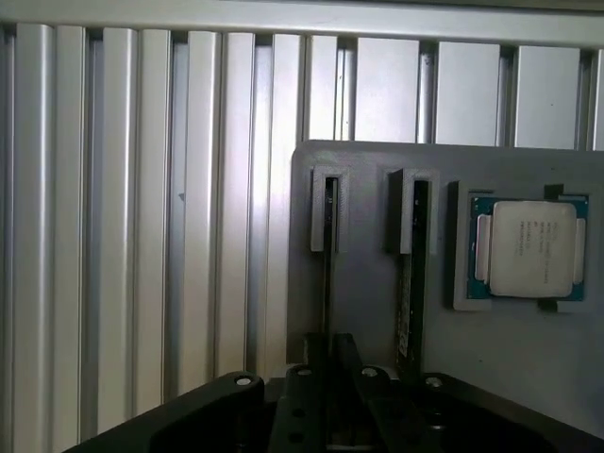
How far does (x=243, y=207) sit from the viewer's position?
0.593ft

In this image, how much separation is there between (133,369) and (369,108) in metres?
0.17

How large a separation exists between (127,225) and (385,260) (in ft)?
0.41

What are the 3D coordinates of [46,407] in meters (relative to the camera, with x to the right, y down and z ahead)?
(-0.124, 0.086, 0.179)

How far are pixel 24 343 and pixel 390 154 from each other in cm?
19.8

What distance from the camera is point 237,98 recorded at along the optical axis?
0.18 m

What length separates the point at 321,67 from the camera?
0.587ft

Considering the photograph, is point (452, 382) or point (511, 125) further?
point (511, 125)

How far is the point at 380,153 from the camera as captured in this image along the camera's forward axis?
0.565ft

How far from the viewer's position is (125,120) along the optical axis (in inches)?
7.01

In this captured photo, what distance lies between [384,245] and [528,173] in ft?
0.25

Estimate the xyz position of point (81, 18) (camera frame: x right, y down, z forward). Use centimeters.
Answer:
(-10.5, -10.1, 17.5)

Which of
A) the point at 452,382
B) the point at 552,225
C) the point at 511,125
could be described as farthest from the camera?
the point at 511,125

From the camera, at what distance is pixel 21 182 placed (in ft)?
0.58

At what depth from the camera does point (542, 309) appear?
17.5cm

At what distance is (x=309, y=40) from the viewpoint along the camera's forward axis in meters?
0.18

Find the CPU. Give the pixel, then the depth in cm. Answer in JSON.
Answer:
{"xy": [533, 250], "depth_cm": 16.1}
